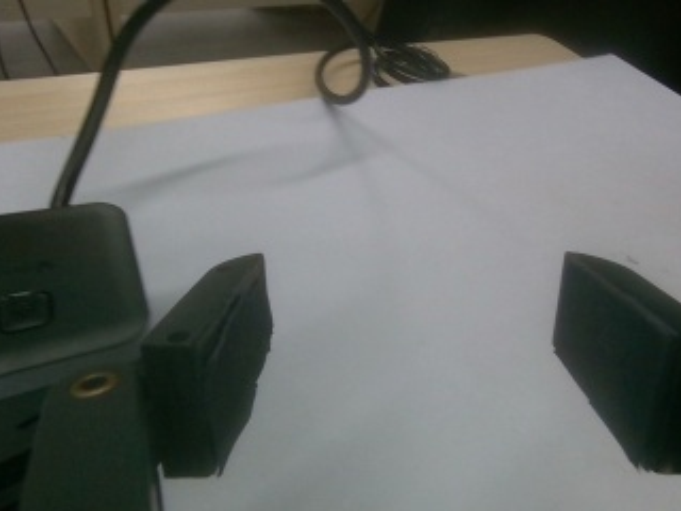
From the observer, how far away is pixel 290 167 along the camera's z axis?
0.288 metres

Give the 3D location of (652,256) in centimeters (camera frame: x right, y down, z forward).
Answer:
(20.9, 0.1, 29.6)

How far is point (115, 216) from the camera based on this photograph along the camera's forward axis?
0.162 metres

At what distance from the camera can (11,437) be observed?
130 millimetres

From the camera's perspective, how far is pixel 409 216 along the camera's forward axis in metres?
0.278

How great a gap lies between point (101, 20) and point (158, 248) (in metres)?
1.302

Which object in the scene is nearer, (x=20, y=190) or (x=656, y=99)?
(x=20, y=190)

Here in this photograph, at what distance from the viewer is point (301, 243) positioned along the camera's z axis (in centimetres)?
24.8

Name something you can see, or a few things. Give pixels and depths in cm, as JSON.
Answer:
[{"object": "small black cube-shaped power block", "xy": [24, 309], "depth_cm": 13.2}]

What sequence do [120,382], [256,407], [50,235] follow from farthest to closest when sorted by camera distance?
[256,407] → [50,235] → [120,382]

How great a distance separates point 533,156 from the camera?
0.352 m

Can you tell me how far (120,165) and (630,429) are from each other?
265mm

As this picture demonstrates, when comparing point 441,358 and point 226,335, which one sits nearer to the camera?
point 226,335

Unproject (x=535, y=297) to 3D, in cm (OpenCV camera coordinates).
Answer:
(10.9, 2.3, 25.2)

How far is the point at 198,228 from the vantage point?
0.793 ft

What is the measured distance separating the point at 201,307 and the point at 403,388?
5.57 inches

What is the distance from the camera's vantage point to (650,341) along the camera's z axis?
0.071m

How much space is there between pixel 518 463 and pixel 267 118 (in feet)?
0.835
